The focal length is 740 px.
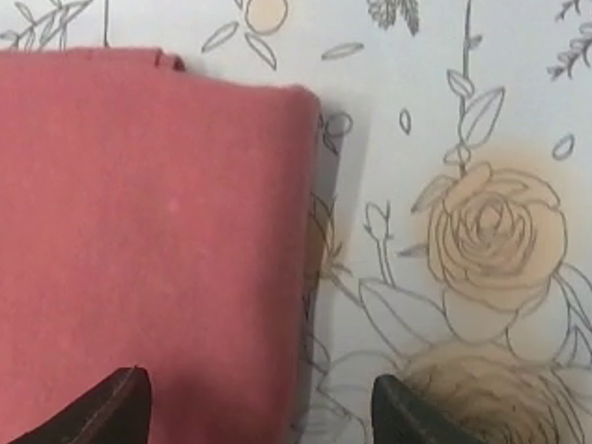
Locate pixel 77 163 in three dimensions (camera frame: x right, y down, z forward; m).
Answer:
(-0.046, -0.012, 0.155)

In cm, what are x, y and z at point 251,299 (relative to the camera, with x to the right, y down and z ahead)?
(-0.9, 1.5, 14.4)

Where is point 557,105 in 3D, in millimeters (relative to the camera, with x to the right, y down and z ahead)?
(48, -21, 138)

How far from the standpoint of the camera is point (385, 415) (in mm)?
126

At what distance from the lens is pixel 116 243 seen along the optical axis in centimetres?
15.3

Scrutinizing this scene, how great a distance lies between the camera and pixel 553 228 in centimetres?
13.9

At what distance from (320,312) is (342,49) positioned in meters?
0.05

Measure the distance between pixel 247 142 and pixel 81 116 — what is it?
38 millimetres

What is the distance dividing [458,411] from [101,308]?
77 millimetres

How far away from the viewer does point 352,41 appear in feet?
0.49

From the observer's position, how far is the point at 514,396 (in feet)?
0.47

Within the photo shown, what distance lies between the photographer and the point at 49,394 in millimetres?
156

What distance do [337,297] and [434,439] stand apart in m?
0.05

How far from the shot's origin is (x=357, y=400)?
0.15 metres

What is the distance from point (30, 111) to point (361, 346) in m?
0.09

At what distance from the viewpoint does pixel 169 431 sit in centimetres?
15.0

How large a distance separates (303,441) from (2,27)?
12.0 cm

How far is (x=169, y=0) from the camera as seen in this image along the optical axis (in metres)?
0.16
